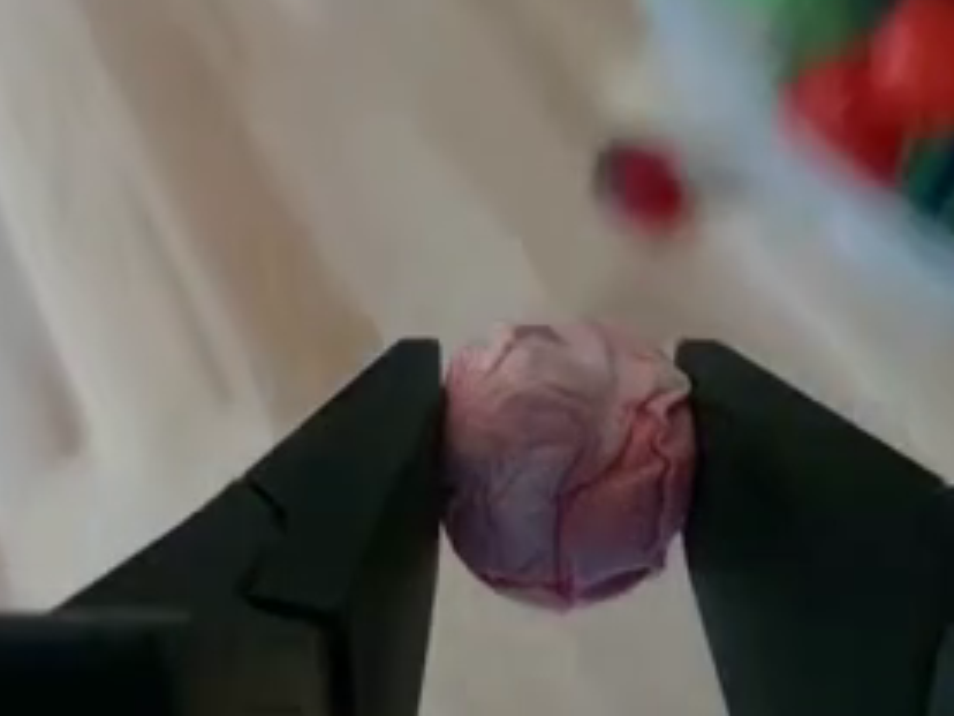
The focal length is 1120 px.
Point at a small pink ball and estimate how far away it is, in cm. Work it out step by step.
Location: (572, 430)
Edge pixels: (568, 326), (568, 607)
Apparent size = 607 - 326 = 281 px
Actual size ≈ 2.3 cm
Distance = focal length × actual size / apparent size = 1120 × 2.3 / 281 = 9.2 cm
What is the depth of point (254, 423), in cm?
30.4
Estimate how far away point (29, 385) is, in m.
0.34
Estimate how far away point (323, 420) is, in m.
0.09
